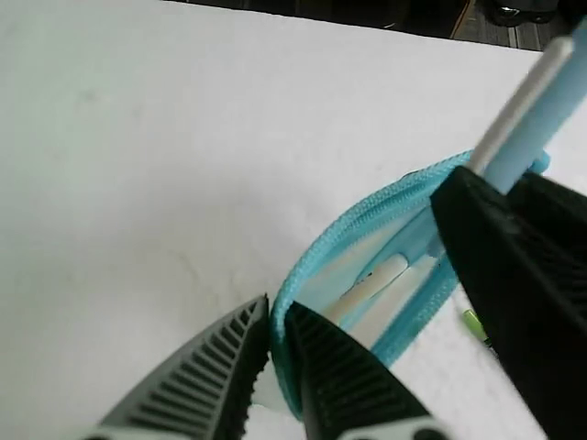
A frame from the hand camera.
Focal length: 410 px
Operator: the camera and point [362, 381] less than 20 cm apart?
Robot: yes
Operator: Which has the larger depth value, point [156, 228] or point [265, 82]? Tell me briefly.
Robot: Point [265, 82] sits farther back.
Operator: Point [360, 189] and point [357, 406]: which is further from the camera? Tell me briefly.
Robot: Probably point [360, 189].
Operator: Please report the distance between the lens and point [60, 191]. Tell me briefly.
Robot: That's 37.1 cm.
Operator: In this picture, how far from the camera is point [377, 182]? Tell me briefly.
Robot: It's about 37.9 cm away.
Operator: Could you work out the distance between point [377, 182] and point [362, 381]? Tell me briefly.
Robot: Roughly 30.0 cm.
